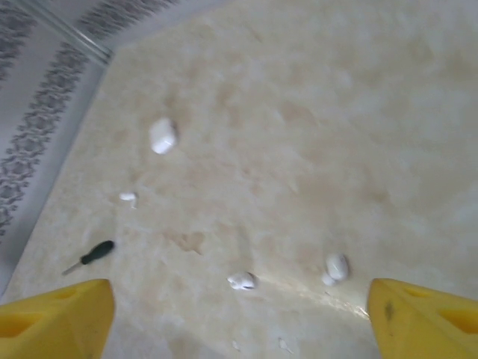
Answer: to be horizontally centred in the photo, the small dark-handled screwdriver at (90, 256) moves right.
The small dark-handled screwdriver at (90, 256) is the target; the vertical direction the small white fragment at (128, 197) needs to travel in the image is down.
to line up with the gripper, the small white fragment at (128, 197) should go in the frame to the right.
